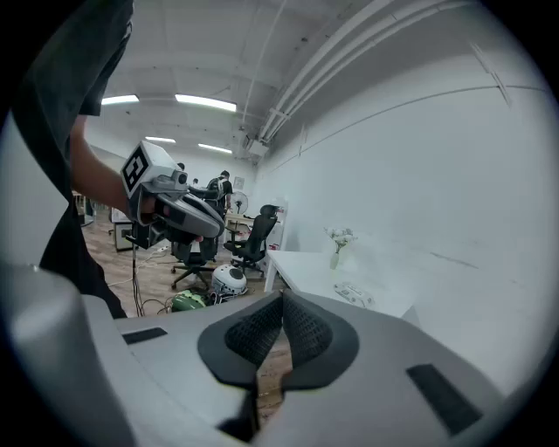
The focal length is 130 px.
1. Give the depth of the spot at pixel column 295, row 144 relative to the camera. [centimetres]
Approx. 263.5 centimetres.
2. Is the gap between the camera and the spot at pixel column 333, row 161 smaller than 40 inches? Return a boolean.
False
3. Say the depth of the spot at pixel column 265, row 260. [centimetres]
Approx. 244.0 centimetres.
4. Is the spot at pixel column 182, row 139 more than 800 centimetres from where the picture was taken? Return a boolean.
False
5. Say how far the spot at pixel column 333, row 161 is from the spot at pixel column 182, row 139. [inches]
Approx. 237.7 inches.
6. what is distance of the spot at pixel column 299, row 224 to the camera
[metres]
Approx. 2.110 metres.
